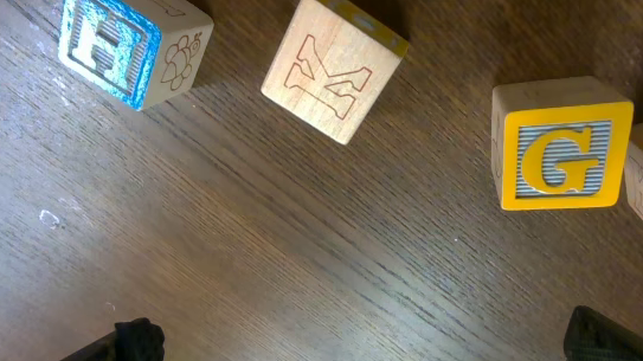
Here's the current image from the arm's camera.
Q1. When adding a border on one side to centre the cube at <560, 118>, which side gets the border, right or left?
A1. right

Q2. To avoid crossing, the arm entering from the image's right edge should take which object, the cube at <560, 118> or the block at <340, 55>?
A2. the cube

